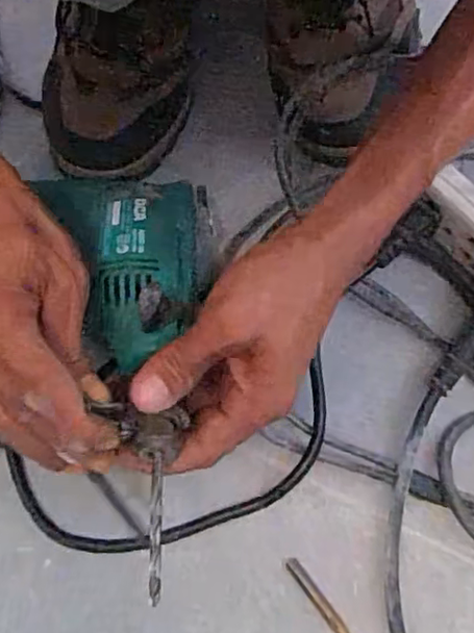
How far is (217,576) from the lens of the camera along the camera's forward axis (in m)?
0.34

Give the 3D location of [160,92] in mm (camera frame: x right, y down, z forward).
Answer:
(-50, -148, 415)

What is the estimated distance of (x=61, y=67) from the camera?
424 millimetres

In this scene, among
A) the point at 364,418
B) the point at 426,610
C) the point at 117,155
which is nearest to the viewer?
the point at 426,610

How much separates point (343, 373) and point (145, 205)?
0.15 meters

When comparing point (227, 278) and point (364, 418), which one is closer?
point (227, 278)

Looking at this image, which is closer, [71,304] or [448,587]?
[71,304]

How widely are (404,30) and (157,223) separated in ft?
0.69

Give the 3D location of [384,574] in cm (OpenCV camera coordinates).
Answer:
(7.4, 12.9, 33.5)

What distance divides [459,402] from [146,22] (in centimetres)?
29.9

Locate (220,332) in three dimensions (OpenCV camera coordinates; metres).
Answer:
(-0.007, 0.007, 0.282)

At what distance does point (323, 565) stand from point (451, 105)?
9.21 inches

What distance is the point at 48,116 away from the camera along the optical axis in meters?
0.42

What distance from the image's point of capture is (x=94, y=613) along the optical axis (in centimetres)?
33.8

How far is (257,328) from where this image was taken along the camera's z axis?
28.0 cm

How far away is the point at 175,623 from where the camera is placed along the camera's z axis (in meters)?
0.34

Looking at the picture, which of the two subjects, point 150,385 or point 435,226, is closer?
point 150,385

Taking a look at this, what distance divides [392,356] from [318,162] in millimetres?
133

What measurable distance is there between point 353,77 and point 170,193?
13.9 centimetres

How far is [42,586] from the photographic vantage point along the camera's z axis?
0.34 meters

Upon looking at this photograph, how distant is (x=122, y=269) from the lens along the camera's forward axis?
329 millimetres

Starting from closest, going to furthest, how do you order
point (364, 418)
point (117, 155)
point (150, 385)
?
point (150, 385) → point (364, 418) → point (117, 155)

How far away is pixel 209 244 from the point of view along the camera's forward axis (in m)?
0.39
